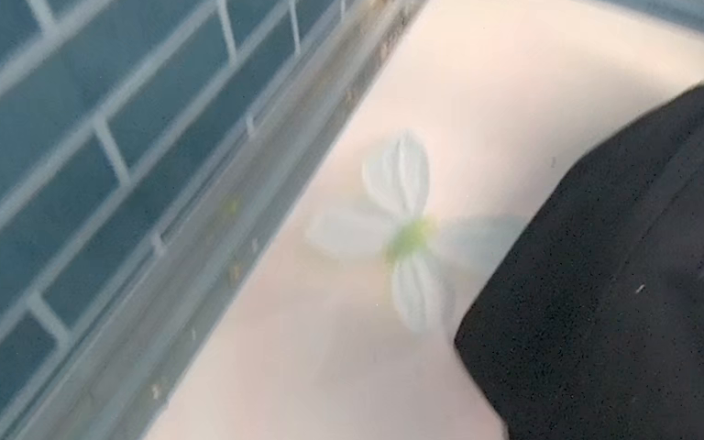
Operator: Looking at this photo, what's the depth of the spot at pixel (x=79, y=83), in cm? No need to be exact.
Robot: approximately 31 cm
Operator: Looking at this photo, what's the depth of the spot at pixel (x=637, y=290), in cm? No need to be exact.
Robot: approximately 19 cm
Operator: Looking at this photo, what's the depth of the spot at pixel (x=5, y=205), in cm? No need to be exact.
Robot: approximately 30 cm
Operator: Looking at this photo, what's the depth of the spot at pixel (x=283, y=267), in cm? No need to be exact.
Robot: approximately 30 cm
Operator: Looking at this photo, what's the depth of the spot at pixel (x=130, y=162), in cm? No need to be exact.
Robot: approximately 35 cm
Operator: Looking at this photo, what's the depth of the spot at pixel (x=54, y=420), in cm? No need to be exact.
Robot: approximately 31 cm
